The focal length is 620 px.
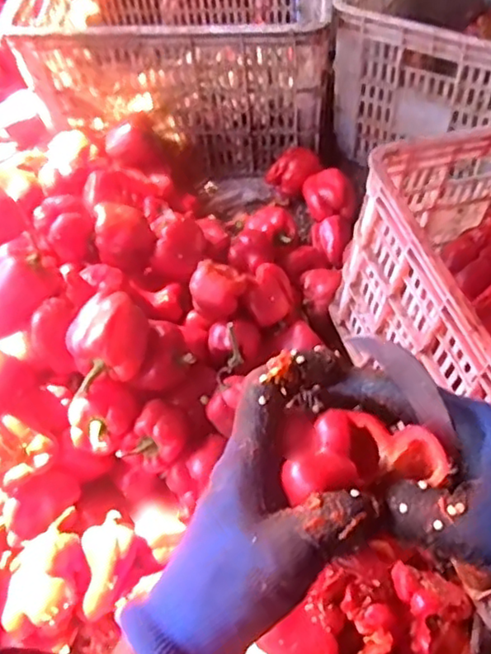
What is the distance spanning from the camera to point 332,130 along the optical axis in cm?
117.6

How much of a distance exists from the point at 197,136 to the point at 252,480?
3.194ft

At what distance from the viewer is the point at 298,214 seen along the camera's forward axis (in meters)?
1.164

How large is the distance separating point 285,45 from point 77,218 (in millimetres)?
439

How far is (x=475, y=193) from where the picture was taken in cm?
84.3

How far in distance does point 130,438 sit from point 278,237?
0.445 m

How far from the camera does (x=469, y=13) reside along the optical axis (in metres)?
1.411

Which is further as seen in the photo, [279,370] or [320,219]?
[320,219]

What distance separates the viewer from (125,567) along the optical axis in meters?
0.706

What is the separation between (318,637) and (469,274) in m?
0.481

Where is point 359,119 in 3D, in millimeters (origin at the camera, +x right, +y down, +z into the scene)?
(208, -378, 1138)

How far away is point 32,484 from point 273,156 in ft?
2.467

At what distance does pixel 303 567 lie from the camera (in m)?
0.265

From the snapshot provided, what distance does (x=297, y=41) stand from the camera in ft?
3.266

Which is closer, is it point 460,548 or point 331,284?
point 460,548

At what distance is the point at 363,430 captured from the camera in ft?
1.055

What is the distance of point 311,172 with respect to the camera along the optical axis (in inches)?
44.10

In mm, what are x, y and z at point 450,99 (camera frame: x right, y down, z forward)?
(336, -373, 1018)

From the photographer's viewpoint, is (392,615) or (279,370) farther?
(392,615)

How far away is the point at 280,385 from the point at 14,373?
509 mm

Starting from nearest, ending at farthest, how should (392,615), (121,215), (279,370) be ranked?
(279,370), (392,615), (121,215)

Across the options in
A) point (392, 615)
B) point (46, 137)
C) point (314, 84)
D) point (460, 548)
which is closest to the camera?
point (460, 548)

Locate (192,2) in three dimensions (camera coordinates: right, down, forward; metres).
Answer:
(-0.107, -0.668, 1.308)
